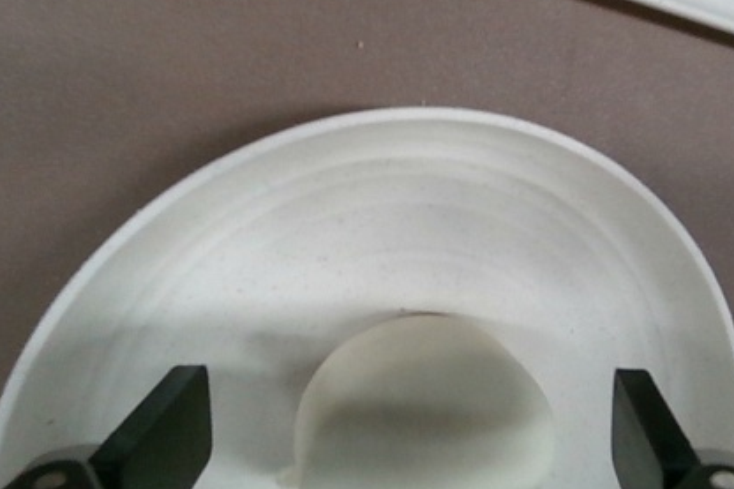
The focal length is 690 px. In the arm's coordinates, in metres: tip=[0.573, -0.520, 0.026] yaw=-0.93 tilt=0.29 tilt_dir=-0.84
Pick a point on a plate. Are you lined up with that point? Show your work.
Plate: at (415, 198)
Where the gripper would land: (407, 403)
Gap right in the picture: about 0.006 m
Gap up in the picture: about 0.049 m
Picture right, in the arm's axes = (cos(yaw), sin(yaw)) = (cos(-0.93), sin(-0.93)) = (0.598, -0.802)
Picture up, in the arm's axes = (-sin(yaw), cos(yaw)) = (0.802, 0.598)
Move = gap right * picture right + gap up * picture up = 0.006 * (0.598, -0.802) + 0.049 * (0.802, 0.598) = (0.043, 0.024) m
New position = tip + move = (0.573, -0.520) + (0.043, 0.024) = (0.616, -0.496) m
Length of the move = sqrt(0.043^2 + 0.024^2) = 0.049 m
Lined up (within 0.02 m)? 0.049 >= 0.02, so no
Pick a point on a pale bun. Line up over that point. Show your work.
Pale bun: at (422, 428)
Where the gripper would land: (407, 403)
Gap right in the picture: about 0.004 m
Gap up in the picture: about -0.005 m
Picture right, in the arm's axes = (cos(yaw), sin(yaw)) = (cos(-0.93), sin(-0.93)) = (0.598, -0.802)
Picture up, in the arm's axes = (-sin(yaw), cos(yaw)) = (0.802, 0.598)
Move = gap right * picture right + gap up * picture up = 0.004 * (0.598, -0.802) + (-0.005) * (0.802, 0.598) = (-0.002, -0.006) m
New position = tip + move = (0.573, -0.520) + (-0.002, -0.006) = (0.571, -0.526) m
Length of the move = sqrt((-0.002)^2 + (-0.006)^2) = 0.006 m
Lined up to begin with (within 0.02 m)? 0.006 < 0.02, so yes
